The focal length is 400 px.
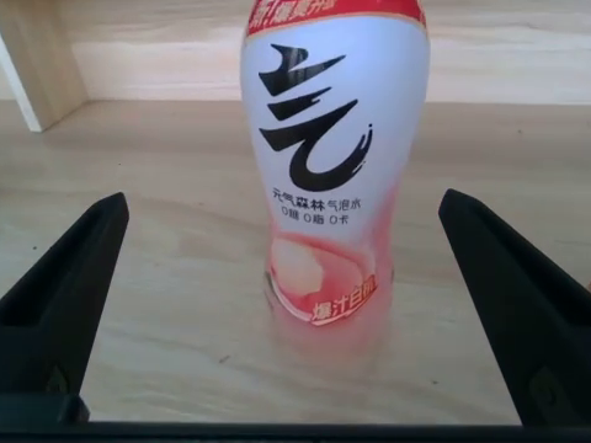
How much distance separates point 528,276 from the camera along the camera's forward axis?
0.094 m

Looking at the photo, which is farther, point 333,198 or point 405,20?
point 333,198

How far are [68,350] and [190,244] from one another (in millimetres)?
220

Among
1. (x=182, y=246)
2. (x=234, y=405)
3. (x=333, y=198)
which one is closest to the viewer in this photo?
(x=333, y=198)

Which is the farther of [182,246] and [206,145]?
[206,145]

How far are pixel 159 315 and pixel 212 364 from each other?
0.166 feet

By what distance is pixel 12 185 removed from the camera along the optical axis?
37.7 cm

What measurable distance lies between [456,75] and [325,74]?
0.382 meters

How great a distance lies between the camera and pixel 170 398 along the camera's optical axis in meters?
0.204

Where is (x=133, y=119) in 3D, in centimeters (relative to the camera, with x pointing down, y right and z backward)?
(-12.3, -19.8, -47.7)

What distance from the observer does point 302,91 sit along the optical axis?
0.370 ft

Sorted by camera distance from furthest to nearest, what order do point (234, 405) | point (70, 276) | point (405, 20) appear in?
point (234, 405) → point (405, 20) → point (70, 276)

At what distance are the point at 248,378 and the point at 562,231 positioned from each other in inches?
9.38

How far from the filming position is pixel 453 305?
9.81 inches

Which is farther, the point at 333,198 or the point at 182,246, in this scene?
the point at 182,246

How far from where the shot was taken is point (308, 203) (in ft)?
0.451

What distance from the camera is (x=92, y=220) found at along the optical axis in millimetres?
100

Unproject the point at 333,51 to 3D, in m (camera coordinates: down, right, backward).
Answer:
(-0.045, 0.010, -0.109)

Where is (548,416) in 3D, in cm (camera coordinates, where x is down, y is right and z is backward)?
(3.7, 4.7, -8.1)

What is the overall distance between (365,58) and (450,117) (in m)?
0.354

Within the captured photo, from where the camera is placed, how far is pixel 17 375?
2.41 inches

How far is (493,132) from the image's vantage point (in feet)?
1.326

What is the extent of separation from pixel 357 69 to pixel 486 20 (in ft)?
1.190
